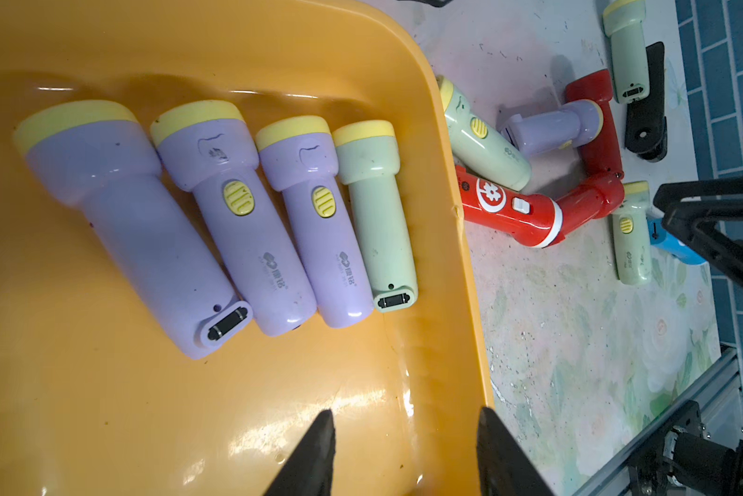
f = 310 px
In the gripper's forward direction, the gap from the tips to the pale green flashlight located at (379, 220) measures 13.2 centimetres.
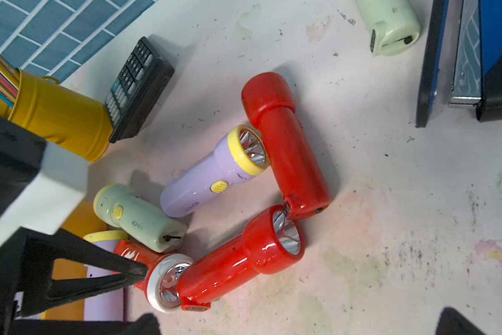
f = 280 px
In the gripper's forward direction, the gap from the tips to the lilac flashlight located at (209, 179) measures 17.0 centimetres.
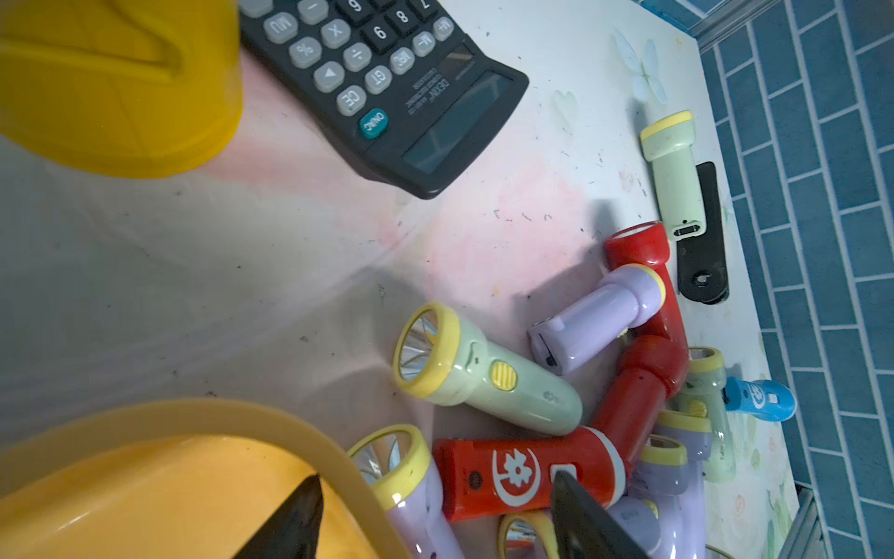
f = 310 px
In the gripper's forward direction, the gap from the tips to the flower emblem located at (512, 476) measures 4.8 centimetres.
